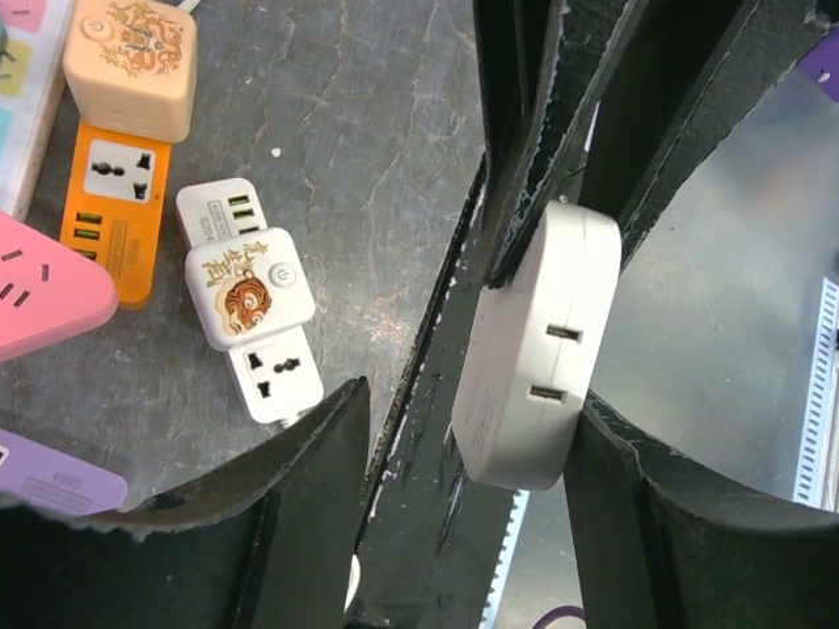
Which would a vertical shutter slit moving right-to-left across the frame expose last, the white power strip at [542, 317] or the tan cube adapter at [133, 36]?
the tan cube adapter

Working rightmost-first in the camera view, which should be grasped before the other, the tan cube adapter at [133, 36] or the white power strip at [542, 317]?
the white power strip

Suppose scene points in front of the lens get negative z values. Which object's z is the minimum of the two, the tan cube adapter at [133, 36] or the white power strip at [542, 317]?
the tan cube adapter

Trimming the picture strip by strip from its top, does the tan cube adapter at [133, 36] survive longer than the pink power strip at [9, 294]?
no

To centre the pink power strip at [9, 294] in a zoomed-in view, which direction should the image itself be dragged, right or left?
right

